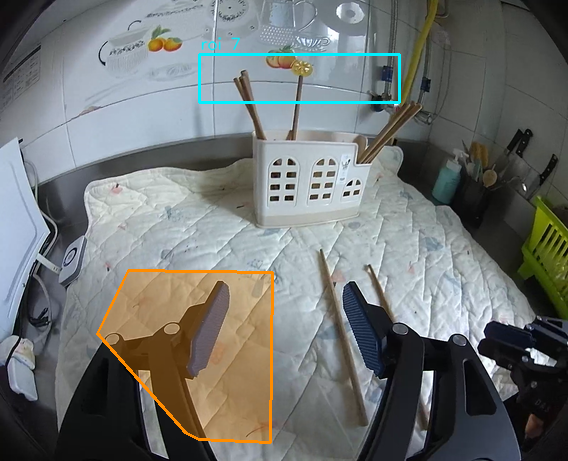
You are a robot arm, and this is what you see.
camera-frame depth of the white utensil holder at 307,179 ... 31.1 centimetres
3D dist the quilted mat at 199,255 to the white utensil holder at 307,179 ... 19.0 centimetres
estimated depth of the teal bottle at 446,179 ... 46.8 centimetres
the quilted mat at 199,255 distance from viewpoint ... 28.8 centimetres
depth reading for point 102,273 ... 23.5 centimetres
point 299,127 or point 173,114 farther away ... Point 299,127
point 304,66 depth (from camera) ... 35.1 centimetres
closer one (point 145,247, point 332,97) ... Point 145,247
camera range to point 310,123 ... 44.0 centimetres
